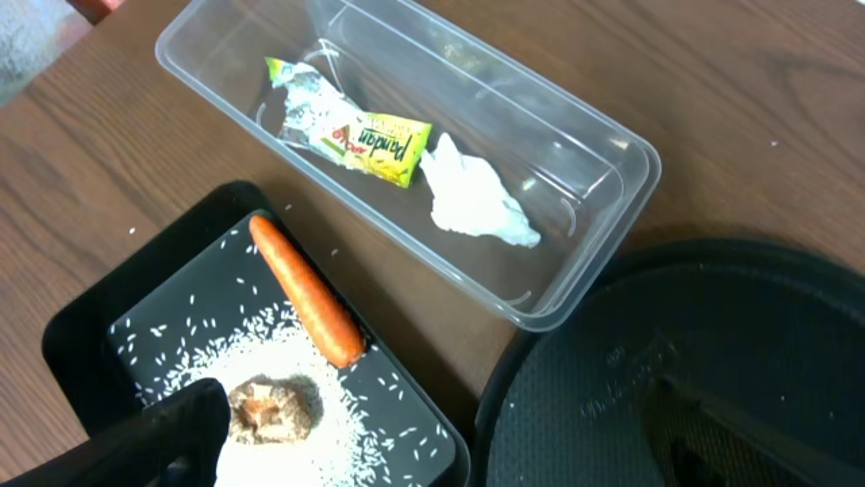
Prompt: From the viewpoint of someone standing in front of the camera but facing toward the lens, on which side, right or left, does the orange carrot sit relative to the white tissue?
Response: right

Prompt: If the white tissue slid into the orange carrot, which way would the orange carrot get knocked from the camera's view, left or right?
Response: left

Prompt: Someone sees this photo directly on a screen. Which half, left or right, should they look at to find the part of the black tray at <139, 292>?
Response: left

